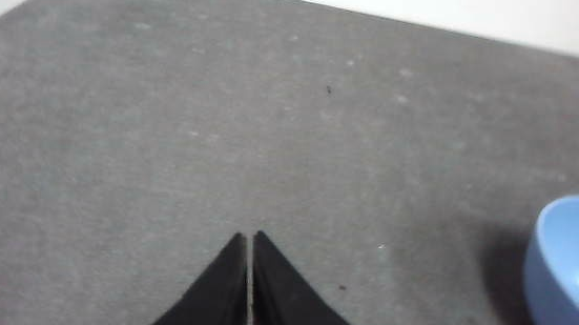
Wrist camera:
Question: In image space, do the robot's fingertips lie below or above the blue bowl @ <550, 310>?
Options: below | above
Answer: above

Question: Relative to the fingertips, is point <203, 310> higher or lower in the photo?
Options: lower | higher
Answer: lower

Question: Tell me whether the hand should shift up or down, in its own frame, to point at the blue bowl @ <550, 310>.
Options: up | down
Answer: down

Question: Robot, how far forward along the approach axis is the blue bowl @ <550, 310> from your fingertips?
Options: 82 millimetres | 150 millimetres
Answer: 82 millimetres

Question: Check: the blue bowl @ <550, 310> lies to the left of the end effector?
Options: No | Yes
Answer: No

